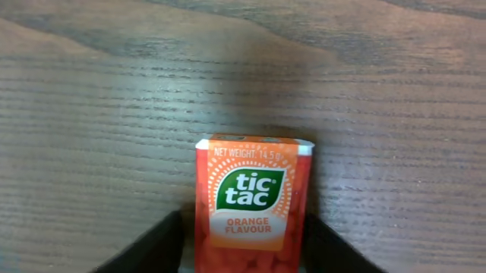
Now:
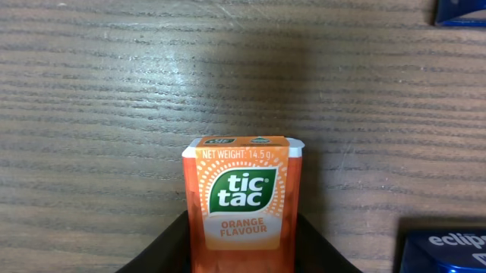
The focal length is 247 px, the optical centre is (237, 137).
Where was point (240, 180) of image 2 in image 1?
moved
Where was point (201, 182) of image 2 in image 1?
moved
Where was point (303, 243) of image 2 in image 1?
on the gripper
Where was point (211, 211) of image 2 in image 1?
moved
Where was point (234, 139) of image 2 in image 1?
moved
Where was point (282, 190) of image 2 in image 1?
moved
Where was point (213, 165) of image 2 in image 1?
moved
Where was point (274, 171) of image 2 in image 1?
moved
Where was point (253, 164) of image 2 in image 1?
moved
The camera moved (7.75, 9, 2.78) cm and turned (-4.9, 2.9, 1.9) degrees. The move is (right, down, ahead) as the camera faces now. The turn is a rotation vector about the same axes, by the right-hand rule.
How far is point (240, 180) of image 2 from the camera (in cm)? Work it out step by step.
Same point in image 1: it moved, so can't triangulate
Estimated depth: about 7.2 cm
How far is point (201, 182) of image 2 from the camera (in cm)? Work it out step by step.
Same point in image 1: it moved, so can't triangulate
Estimated depth: about 7.2 cm
